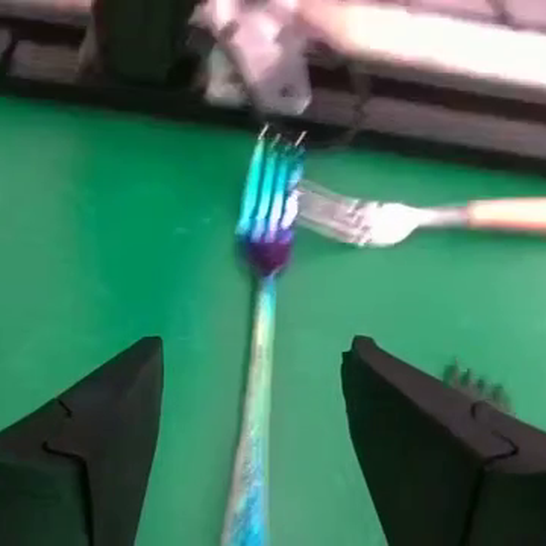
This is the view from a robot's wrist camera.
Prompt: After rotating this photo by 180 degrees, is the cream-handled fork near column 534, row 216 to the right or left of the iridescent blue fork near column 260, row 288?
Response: left

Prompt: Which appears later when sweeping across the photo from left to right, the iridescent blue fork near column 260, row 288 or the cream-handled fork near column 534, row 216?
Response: the cream-handled fork

